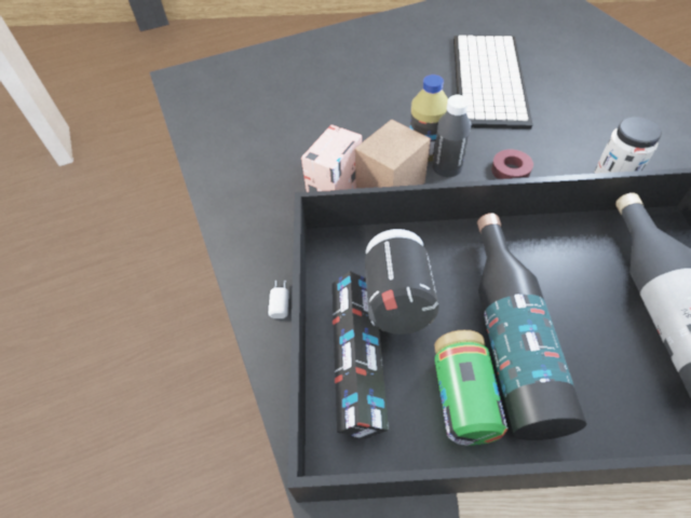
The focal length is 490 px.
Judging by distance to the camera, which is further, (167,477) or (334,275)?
(167,477)

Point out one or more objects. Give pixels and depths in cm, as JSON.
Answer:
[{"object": "charger", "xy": [279, 302], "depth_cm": 66.4}, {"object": "box", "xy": [332, 161], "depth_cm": 71.3}, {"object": "jar", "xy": [400, 283], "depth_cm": 56.2}]

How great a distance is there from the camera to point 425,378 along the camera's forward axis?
1.993ft

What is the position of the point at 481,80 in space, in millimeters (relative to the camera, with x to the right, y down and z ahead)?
(268, -353, 960)

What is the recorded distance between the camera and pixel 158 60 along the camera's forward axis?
2.615 metres

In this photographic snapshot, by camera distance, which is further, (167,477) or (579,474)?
(167,477)

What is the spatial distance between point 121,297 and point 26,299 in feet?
1.122

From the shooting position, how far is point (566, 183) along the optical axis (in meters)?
0.709

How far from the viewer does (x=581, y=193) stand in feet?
2.386

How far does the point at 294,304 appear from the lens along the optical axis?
59.6 cm

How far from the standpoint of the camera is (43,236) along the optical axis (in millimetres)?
1892

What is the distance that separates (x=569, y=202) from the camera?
0.741 metres

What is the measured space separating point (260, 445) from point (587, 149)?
1118 mm

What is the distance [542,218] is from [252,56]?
28.15 inches

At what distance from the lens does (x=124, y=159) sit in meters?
2.146

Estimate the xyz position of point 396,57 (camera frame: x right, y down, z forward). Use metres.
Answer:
(0.110, -0.434, 1.046)

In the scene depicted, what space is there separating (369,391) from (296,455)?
0.112m

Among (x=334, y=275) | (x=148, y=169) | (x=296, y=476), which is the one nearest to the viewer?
(x=296, y=476)
